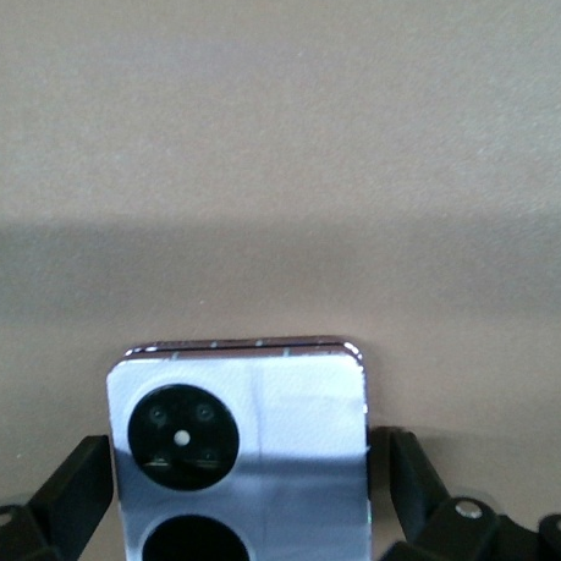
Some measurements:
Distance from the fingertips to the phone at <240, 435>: 36 millimeters.
